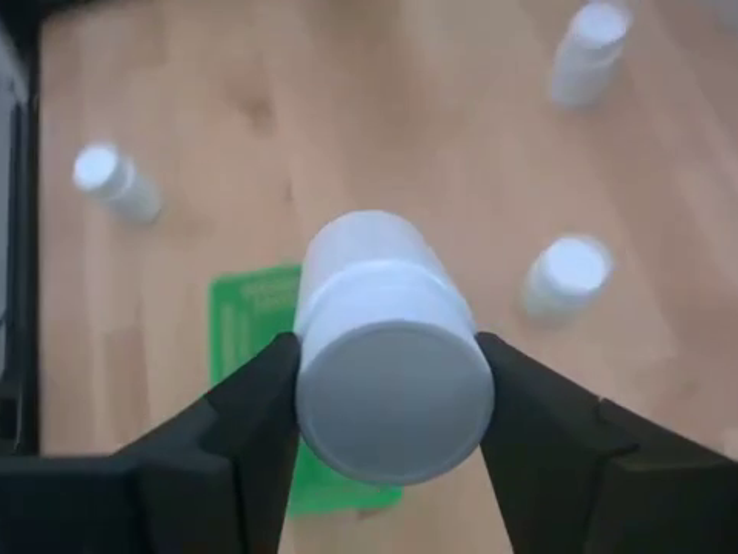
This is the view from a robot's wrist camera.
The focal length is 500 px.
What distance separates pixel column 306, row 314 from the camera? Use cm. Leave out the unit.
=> 9.9
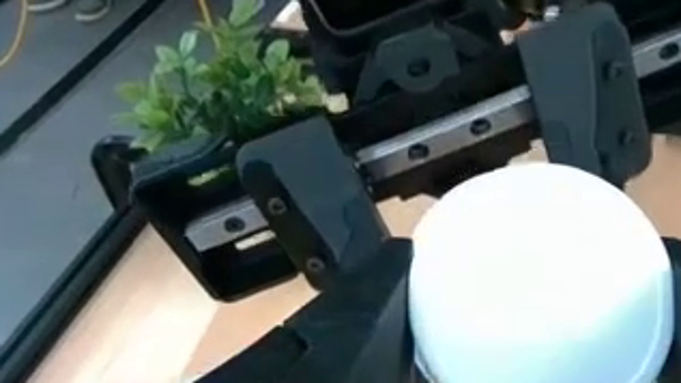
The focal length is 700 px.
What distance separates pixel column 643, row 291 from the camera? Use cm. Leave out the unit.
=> 9.2
